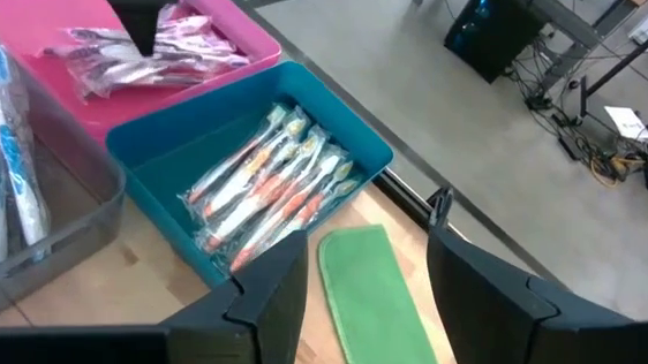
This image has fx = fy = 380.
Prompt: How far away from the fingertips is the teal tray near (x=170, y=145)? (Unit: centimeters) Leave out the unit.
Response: 35.8

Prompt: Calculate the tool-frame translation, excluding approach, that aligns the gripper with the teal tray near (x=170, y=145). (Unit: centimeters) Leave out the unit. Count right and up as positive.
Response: [-19.6, -4.7]

